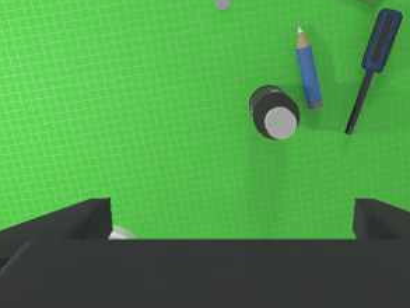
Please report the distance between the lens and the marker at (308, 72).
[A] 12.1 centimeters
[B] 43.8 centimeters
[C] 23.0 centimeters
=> [B] 43.8 centimeters
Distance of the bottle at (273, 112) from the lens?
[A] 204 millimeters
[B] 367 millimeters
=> [B] 367 millimeters
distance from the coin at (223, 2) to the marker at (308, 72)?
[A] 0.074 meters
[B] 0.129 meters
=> [B] 0.129 meters
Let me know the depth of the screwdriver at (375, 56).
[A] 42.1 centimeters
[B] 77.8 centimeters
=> [A] 42.1 centimeters
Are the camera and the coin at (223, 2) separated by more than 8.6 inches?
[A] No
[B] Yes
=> [B] Yes
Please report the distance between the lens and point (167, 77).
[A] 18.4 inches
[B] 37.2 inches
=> [A] 18.4 inches
